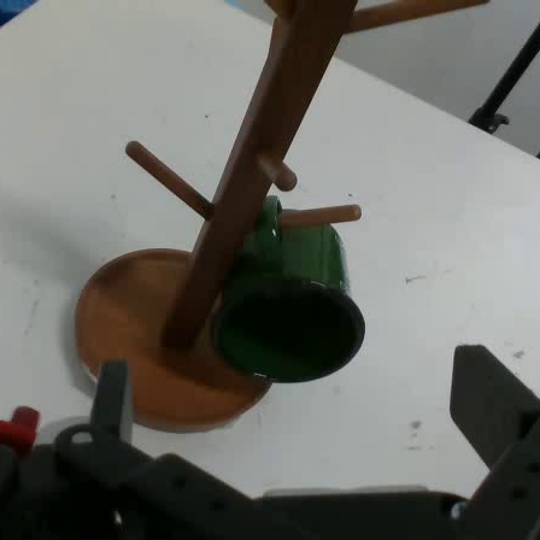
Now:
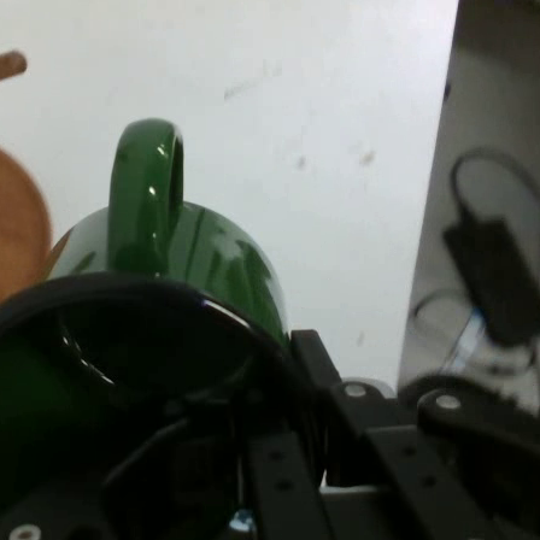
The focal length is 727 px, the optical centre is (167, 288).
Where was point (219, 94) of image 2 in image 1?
[402, 279]
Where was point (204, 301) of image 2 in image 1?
moved
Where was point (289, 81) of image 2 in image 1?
[456, 281]
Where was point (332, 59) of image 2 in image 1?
[489, 272]
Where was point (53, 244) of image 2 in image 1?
hidden
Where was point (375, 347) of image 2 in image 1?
hidden
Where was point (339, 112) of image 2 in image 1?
[496, 314]
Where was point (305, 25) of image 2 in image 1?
[468, 243]
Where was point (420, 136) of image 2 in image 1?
out of view
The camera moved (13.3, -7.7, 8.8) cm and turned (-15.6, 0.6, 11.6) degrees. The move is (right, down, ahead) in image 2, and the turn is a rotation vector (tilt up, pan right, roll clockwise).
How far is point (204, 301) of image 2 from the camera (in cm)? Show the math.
In image 1: it moved, so can't triangulate
Estimated depth ≈ 14.5 cm
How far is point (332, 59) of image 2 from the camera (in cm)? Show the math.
In image 1: (489, 272)
Lens distortion: small
Corrected for the turn = (489, 272) rotated by (15.6, -0.6, -11.6) degrees = (467, 1)
Shift in x = 467 - 332 = 135 px
Pixels from centre = 467 - 167 = 300 px
Depth = (focal length * move right - pixels from centre * move ahead) / shift = (727 * 13.3 - 300 * 8.8) / 135 = (9669.1 - 2640) / 135 = 7029.1 / 135 = 52.1 cm
